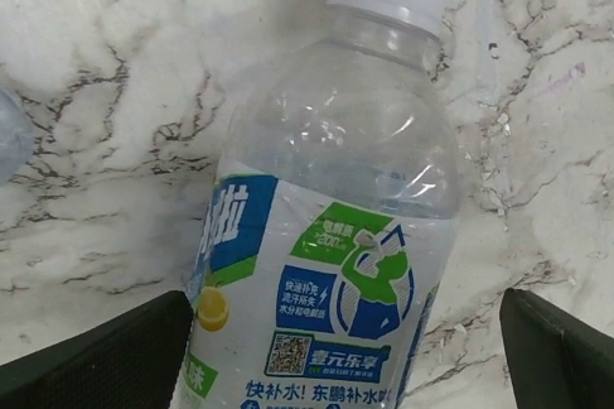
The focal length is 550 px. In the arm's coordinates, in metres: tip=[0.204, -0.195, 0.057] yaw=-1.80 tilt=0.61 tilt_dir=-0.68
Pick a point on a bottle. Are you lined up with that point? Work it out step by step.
Bottle: at (327, 245)
Where the gripper would land if lowered straight down: (343, 300)
Error right in the image: about -0.008 m
Error up in the image: about 0.021 m
Image right, in the arm's axes = (cos(yaw), sin(yaw)) = (cos(-1.80), sin(-1.80)) = (-0.227, -0.974)
Image up, in the arm's axes = (-sin(yaw), cos(yaw)) = (0.974, -0.227)
Move = error right * image right + error up * image up = -0.008 * (-0.227, -0.974) + 0.021 * (0.974, -0.227) = (0.022, 0.003) m
Goal = tip + move = (0.204, -0.195) + (0.022, 0.003) = (0.226, -0.192) m
Distance to move = sqrt(0.022^2 + 0.003^2) = 0.022 m
Lined up (within 0.02 m)? 0.022 >= 0.02, so no
